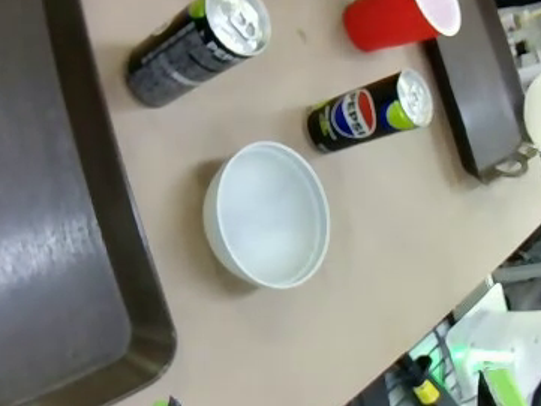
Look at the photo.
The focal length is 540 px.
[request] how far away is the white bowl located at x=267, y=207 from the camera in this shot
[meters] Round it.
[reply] 0.47
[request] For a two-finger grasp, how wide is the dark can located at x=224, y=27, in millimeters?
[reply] 49
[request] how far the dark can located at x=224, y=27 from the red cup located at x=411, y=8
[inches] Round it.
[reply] 11
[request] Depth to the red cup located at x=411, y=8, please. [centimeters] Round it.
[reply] 53
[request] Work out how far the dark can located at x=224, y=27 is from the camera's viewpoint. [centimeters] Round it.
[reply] 33
